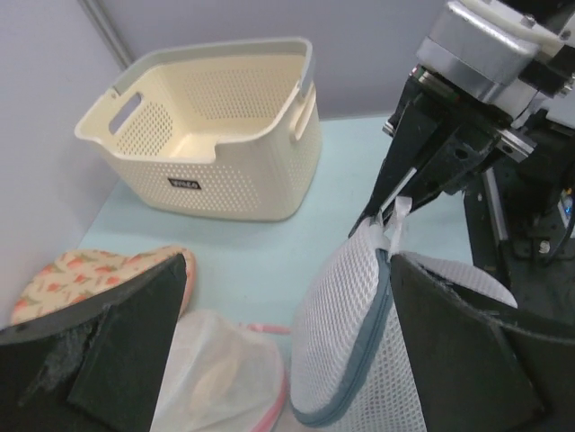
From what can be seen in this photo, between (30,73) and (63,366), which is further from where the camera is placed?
(30,73)

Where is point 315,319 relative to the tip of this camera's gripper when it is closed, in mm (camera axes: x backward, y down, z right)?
(-86, 50, 19)

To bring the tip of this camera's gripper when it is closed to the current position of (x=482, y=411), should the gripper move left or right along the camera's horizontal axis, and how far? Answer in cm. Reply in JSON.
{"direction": "right", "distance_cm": 4.6}

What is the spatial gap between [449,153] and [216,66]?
58.5 cm

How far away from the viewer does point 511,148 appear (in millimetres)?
192

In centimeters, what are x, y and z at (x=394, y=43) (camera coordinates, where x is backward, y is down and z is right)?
(-67.2, -33.7, 20.1)

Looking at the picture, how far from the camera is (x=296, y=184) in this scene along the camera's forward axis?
572mm

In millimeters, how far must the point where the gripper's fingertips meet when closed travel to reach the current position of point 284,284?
387

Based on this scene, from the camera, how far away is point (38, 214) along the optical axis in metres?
0.604

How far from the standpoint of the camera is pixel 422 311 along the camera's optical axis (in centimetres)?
11.2

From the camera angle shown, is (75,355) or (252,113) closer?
(75,355)

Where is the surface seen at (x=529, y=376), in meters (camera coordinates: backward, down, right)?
(-0.062, 0.028, 0.043)

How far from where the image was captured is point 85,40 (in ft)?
2.266

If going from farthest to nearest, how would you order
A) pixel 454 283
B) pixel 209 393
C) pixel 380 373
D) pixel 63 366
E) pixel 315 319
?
1. pixel 209 393
2. pixel 315 319
3. pixel 380 373
4. pixel 454 283
5. pixel 63 366

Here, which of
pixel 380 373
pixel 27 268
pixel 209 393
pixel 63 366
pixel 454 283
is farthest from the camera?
pixel 27 268

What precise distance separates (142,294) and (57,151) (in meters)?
0.673

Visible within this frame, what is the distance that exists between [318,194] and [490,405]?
55.1 cm

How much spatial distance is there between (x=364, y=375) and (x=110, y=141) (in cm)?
60.8

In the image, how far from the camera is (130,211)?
70.5cm

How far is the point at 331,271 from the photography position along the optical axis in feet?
0.776

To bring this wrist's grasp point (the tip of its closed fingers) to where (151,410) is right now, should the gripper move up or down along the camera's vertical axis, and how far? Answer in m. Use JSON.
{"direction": "down", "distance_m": 0.044}

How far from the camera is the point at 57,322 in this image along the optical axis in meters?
0.077

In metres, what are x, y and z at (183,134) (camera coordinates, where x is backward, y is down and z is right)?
(-0.802, -0.192, -0.245)

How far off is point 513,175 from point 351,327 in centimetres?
46.0

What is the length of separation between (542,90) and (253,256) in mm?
474

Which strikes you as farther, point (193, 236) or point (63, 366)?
point (193, 236)

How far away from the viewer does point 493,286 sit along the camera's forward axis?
0.800 ft
